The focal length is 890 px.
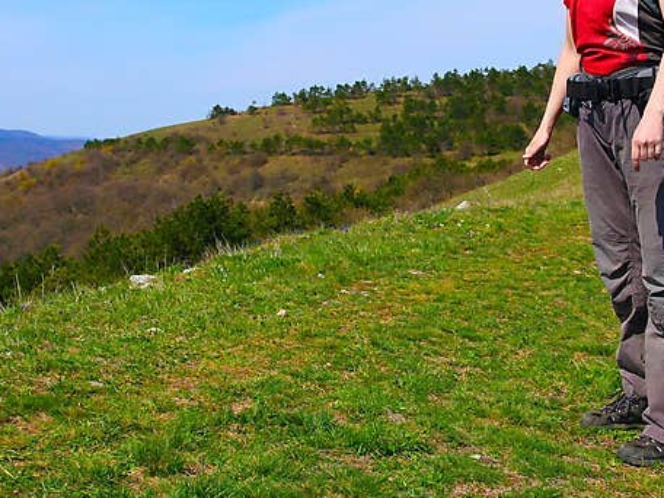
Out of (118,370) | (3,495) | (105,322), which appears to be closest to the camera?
(3,495)

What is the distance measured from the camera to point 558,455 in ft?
15.7

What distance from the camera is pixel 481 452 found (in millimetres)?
4745

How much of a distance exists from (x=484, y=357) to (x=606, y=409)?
1403mm

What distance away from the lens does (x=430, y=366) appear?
6235mm

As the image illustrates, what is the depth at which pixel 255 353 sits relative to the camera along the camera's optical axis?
631cm

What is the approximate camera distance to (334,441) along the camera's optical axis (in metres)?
4.69

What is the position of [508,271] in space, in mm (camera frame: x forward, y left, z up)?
(9474, -1881, -234)

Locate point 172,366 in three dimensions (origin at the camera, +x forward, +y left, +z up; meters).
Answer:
(5.98, 1.05, -0.77)

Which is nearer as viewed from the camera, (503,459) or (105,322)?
(503,459)

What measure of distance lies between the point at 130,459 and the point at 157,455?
14 centimetres

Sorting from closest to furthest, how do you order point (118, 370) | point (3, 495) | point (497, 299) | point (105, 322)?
point (3, 495) < point (118, 370) < point (105, 322) < point (497, 299)

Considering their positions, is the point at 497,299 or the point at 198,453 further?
the point at 497,299

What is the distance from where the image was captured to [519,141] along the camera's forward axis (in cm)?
7825

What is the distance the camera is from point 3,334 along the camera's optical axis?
663 centimetres

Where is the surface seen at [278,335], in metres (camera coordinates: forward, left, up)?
(6.77, 0.40, -0.64)

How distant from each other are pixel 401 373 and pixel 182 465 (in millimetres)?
2091

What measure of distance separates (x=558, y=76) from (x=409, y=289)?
372 centimetres

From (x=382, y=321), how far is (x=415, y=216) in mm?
5943

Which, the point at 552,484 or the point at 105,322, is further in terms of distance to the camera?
the point at 105,322

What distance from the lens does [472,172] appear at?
2162 inches

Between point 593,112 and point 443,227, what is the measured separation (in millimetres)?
7062

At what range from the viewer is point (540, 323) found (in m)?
7.59
